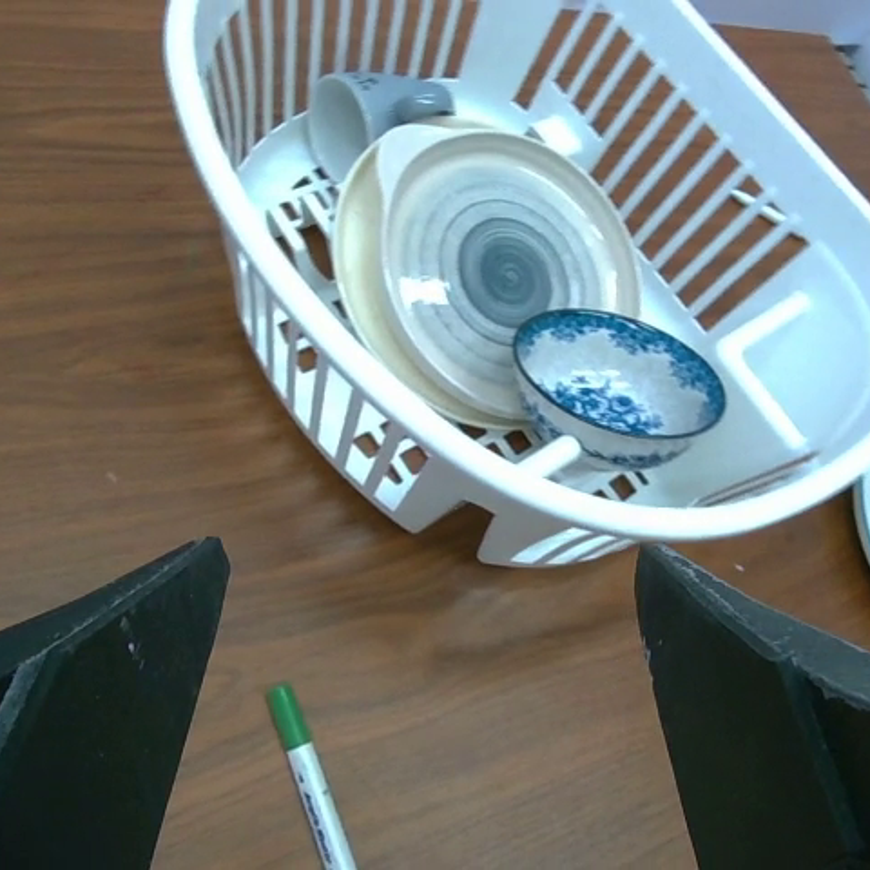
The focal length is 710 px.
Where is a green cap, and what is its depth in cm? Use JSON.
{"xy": [283, 705], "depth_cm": 34.5}
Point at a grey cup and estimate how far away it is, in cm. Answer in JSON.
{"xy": [356, 107], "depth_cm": 43.9}
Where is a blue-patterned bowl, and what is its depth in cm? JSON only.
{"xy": [609, 381], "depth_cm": 43.6}
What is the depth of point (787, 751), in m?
0.081
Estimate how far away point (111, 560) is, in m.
0.354
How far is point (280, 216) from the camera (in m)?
0.412
